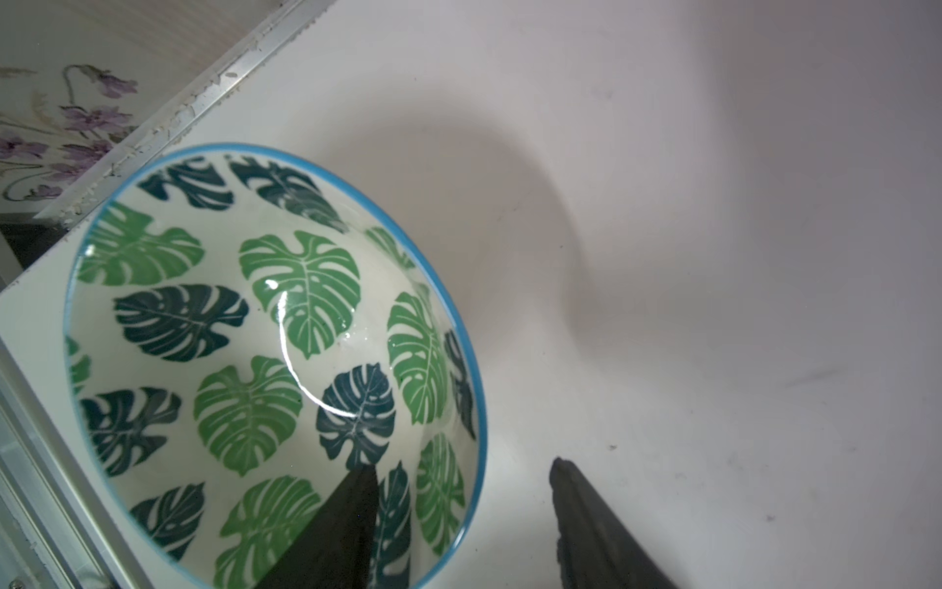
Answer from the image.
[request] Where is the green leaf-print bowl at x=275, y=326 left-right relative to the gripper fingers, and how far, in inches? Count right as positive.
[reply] -3.0
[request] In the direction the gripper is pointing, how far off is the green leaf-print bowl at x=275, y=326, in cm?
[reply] 4.9
